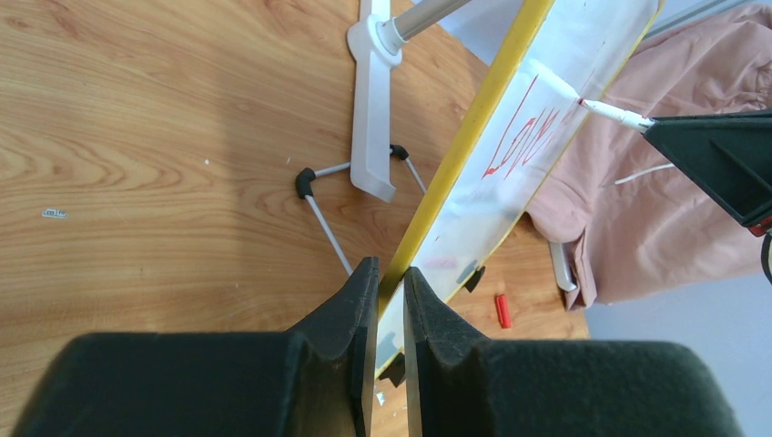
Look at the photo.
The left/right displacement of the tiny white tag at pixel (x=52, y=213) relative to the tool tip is fifteen centimetres left.
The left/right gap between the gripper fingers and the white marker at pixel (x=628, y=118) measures sixteen centimetres right.
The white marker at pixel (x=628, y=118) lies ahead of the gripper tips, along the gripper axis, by fourteen centimetres.
